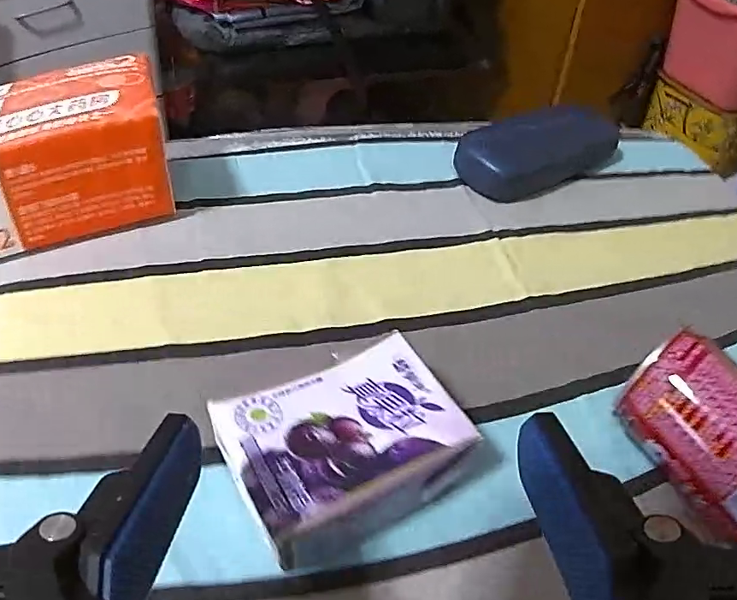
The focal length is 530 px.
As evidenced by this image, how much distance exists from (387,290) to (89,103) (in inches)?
6.73

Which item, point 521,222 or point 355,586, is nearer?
point 355,586

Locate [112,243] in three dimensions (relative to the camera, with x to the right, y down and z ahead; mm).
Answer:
(-131, -28, 247)

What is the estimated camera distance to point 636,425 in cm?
17.8

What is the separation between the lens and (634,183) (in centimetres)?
34.0

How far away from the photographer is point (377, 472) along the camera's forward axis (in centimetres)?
14.2

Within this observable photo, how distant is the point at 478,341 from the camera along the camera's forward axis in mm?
227

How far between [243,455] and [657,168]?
1.225 ft

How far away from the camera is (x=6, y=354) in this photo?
7.59 inches

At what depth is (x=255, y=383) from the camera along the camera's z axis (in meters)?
0.201

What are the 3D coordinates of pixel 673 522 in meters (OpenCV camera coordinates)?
(0.052, 0.038, 0.073)

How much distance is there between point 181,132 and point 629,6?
35.55 inches

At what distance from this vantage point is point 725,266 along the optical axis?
285mm

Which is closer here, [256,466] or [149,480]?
[149,480]

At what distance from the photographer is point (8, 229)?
0.218 metres

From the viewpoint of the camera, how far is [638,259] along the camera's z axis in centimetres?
27.8

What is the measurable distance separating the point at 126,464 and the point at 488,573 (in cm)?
13.1

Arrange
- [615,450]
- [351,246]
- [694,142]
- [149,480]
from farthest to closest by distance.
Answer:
[694,142]
[351,246]
[615,450]
[149,480]

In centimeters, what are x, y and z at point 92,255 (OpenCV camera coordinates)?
(-13.9, -2.2, 24.0)

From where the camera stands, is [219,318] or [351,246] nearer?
[219,318]

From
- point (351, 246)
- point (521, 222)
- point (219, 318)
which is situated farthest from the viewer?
point (521, 222)

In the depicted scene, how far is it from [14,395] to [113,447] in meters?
0.054

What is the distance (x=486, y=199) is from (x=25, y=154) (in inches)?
9.86
